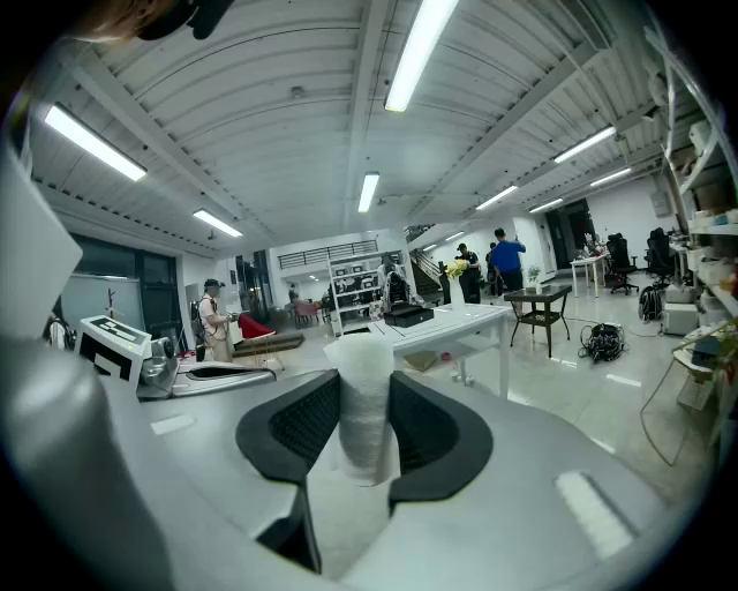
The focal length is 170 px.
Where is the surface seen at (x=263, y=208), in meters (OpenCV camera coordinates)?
(-1.987, -1.525, 2.823)

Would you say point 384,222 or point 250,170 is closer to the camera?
point 250,170

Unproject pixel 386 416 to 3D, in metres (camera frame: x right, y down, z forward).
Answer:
(0.011, 0.076, 0.089)

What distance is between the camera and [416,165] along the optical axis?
252.2 cm

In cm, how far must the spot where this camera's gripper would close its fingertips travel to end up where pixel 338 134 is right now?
245.4

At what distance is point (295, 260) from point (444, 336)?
185.77 inches

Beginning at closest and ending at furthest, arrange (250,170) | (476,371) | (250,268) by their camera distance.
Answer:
(476,371) → (250,170) → (250,268)

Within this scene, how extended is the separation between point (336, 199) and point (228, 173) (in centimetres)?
191.4

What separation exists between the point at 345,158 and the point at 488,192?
3840mm

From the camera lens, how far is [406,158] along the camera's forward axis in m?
2.312

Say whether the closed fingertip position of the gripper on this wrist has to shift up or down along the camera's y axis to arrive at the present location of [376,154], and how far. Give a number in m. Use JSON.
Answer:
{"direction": "up", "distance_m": 1.989}

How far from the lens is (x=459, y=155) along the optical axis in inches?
89.12

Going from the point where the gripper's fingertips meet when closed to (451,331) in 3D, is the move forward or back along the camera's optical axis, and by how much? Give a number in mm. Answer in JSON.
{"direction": "forward", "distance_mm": 680}

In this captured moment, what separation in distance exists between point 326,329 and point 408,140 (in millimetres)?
4519

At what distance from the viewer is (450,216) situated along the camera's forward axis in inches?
189.55

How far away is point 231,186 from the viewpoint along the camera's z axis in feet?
6.345

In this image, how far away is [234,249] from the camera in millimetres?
4028

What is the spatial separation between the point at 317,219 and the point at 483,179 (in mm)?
3949

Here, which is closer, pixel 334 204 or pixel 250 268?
pixel 334 204

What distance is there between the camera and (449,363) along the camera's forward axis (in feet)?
2.880

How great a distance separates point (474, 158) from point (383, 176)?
1.548 metres

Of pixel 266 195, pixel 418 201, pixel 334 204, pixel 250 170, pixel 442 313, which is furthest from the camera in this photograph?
pixel 418 201

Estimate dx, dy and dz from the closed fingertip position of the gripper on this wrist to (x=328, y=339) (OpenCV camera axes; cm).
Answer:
(-94.8, 116.2, 385.1)

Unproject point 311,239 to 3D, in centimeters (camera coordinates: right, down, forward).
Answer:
(-154.0, -134.5, 451.2)

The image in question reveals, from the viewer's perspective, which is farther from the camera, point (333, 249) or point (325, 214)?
point (333, 249)

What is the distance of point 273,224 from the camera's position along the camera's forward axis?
356.7cm

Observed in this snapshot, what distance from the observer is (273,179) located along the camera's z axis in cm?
214.5
